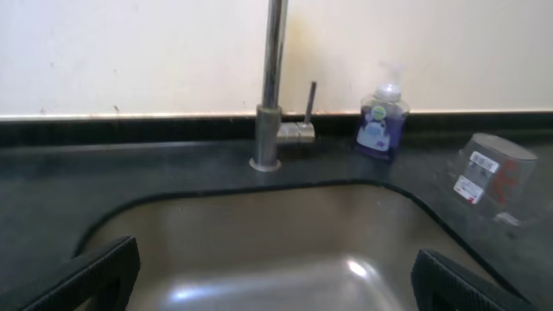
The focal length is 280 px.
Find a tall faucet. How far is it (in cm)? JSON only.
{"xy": [272, 82], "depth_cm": 38.1}
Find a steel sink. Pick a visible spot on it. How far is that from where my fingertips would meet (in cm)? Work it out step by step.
Where the fingertips would meet: at (276, 258), depth ≈ 9.7 cm
Steel sink: at (258, 233), depth ≈ 42.6 cm
Ahead = object depth - fingertip depth = 42.6 - 9.7 = 32.9 cm
Right of the fingertips ≈ -2.5 cm
Down from the fingertips ≈ 7.9 cm
Distance = √(ahead² + right² + down²) = √(32.9² + (-2.5)² + 7.9²) = 33.9 cm
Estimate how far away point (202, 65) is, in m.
0.453
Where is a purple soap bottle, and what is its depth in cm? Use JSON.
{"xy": [379, 121], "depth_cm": 47.4}
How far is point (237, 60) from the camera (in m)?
0.462
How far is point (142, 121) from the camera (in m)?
0.458
